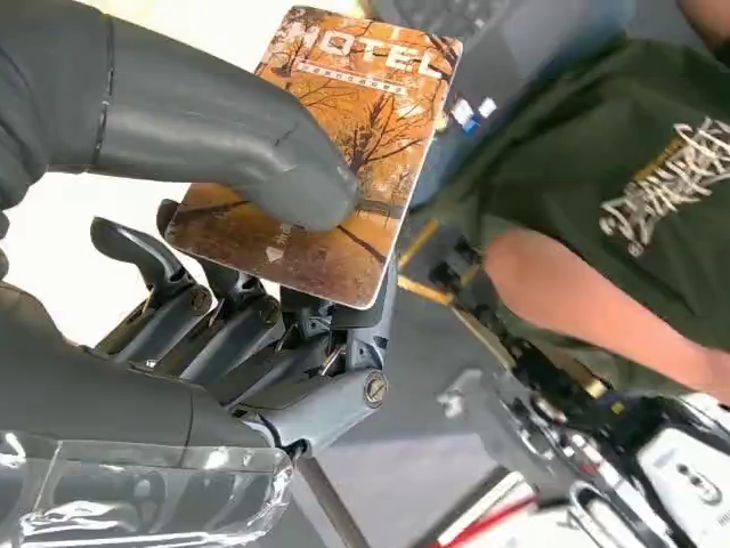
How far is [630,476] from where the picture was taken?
1.708 metres

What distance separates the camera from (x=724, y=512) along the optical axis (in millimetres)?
1506

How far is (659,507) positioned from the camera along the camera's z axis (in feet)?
5.347

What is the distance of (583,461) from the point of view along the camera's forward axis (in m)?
1.787

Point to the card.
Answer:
(387, 143)

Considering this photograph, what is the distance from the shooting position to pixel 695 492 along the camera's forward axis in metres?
1.561

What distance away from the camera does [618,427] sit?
178.3 centimetres

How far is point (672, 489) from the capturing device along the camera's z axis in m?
1.599

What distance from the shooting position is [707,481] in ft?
5.072
